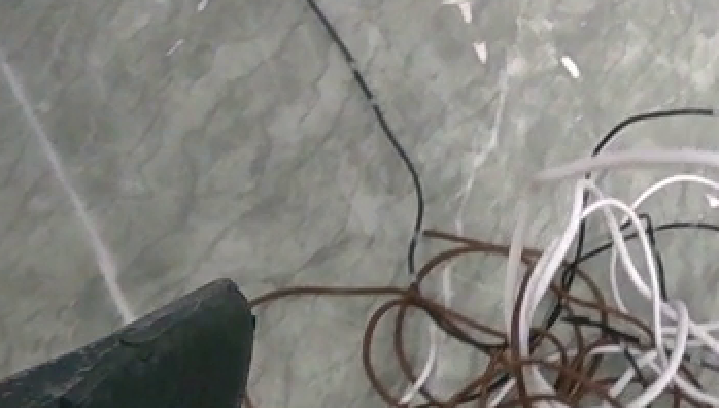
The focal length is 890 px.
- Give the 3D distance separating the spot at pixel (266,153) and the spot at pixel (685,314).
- about 139 mm
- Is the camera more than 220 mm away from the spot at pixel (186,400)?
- nope
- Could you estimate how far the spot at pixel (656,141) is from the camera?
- about 290 mm
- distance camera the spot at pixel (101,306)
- about 239 mm
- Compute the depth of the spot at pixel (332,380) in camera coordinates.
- about 246 mm
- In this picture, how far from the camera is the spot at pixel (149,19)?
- about 262 mm
